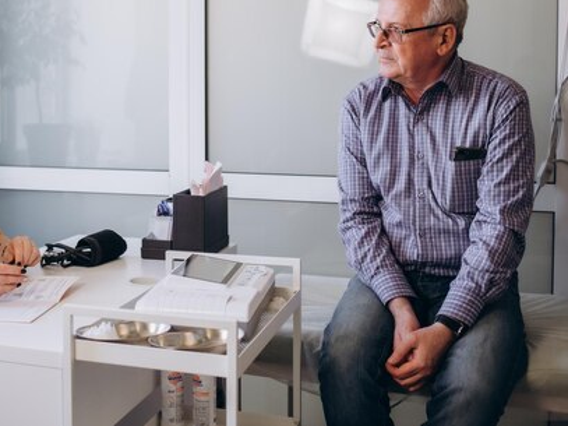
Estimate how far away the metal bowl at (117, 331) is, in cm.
139.9
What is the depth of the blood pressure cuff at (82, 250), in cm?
197.9
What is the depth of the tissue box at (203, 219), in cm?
202.3
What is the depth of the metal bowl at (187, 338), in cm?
137.3
